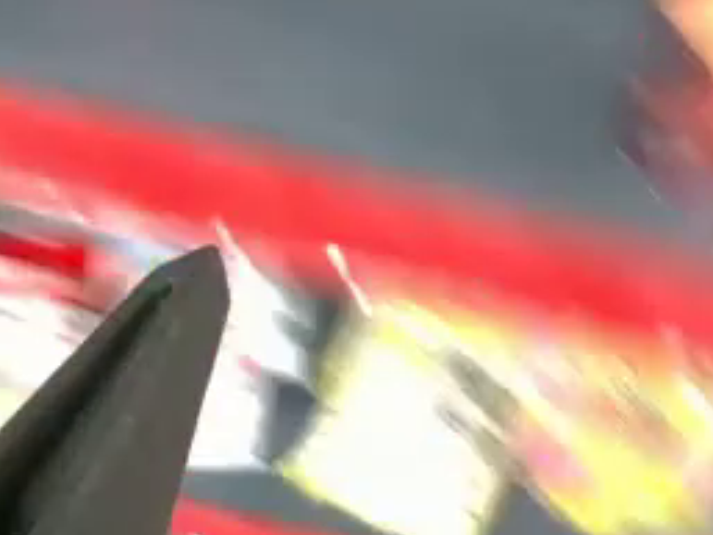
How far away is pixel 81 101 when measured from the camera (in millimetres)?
340

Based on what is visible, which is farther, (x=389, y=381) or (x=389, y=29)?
(x=389, y=381)

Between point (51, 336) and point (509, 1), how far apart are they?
0.49 meters

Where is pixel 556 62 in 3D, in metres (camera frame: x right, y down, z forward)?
(0.079, -0.081, 0.353)

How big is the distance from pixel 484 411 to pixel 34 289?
0.35m

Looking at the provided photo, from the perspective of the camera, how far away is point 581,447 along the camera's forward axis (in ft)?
1.98

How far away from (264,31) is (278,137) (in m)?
0.06

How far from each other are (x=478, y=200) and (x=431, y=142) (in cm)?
2.9

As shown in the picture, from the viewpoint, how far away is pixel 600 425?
1.919 ft

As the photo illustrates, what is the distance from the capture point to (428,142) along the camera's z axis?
32.5cm

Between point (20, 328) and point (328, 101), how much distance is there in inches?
18.70

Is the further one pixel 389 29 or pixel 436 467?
pixel 436 467

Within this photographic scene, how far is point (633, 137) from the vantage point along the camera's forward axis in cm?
32.7

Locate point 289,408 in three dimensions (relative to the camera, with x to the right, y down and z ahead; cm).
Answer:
(-4.9, 11.1, 71.9)

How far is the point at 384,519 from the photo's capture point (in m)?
0.65

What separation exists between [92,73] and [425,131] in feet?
0.40

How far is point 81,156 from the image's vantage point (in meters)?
0.35

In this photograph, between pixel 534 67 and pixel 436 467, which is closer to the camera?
pixel 534 67

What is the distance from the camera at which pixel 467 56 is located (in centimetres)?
35.4

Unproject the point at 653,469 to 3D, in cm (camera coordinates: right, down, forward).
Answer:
(20.2, 13.8, 58.9)

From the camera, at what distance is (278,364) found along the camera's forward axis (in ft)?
2.42
